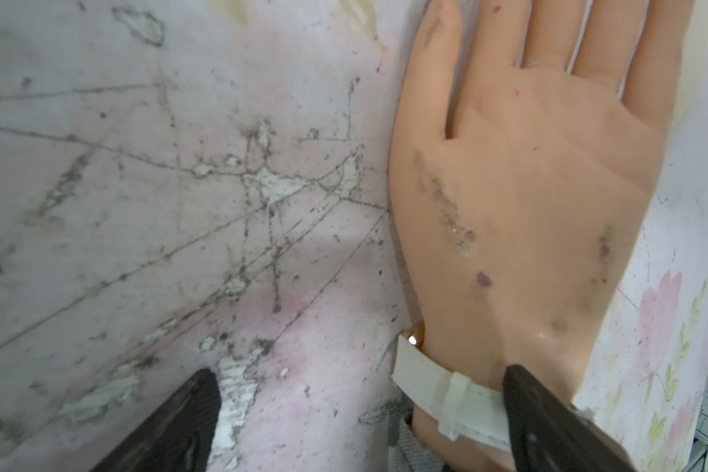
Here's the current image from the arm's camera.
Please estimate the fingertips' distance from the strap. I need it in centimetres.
That's about 3.7 cm.
